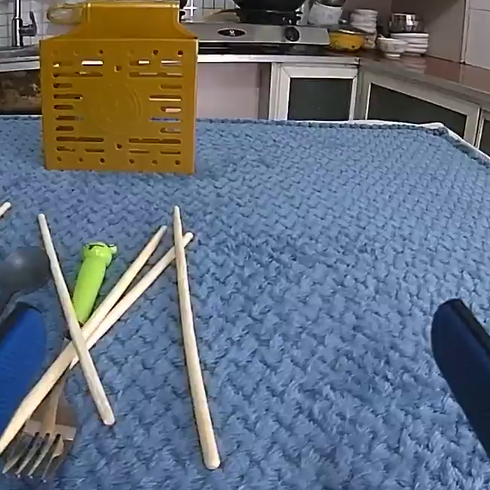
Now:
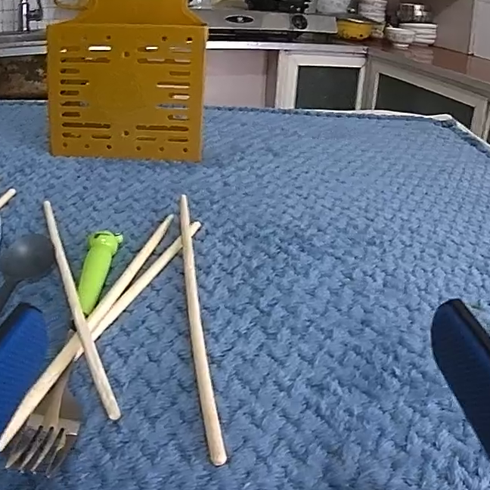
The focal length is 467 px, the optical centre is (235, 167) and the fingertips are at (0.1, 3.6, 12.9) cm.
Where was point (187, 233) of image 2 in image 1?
[180, 244]
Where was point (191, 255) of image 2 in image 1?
[184, 266]
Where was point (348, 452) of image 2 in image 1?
[341, 455]
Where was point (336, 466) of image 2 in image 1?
[329, 468]
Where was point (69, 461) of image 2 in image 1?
[65, 467]
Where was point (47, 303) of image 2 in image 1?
[43, 312]
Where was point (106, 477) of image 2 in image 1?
[102, 482]
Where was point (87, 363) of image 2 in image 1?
[82, 371]
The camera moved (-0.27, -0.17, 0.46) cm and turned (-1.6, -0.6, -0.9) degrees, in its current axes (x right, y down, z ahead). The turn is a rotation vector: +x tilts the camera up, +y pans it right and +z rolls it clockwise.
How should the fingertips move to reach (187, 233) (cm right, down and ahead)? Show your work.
In image 1: (180, 244)
Lens distortion: small
With the camera's turn undone = (180, 244) rotated by (1.6, 0.6, 0.9) degrees = (184, 230)
Shift in x = 184 - 187 = -3 px, too small to triangulate
Estimated depth ≈ 30.7 cm
Right of the camera = (x - centre x) * depth / focal length = (187 - 235) * 30.7 / 467 = -3.2 cm
Down from the camera = (y - centre y) * depth / focal length = (233 - 167) * 30.7 / 467 = 4.3 cm
Offset = (right, down, depth) - fingertips = (-3.2, 4.3, 30.7) - (0.1, 3.6, 12.9) = (-3.3, 0.7, 17.8) cm
Is that point where the fingertips would close? no
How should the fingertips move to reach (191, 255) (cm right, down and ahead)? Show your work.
In image 1: (184, 266)
Lens distortion: small
With the camera's turn undone = (184, 266) rotated by (1.6, 0.6, 0.9) degrees = (188, 252)
Shift in x = 188 - 191 = -3 px, too small to triangulate
Estimated depth ≈ 28.5 cm
Right of the camera = (x - centre x) * depth / focal length = (191 - 235) * 28.5 / 467 = -2.7 cm
Down from the camera = (y - centre y) * depth / focal length = (255 - 167) * 28.5 / 467 = 5.4 cm
Offset = (right, down, depth) - fingertips = (-2.7, 5.4, 28.5) - (0.1, 3.6, 12.9) = (-2.8, 1.8, 15.6) cm
Is that point where the fingertips would close? no
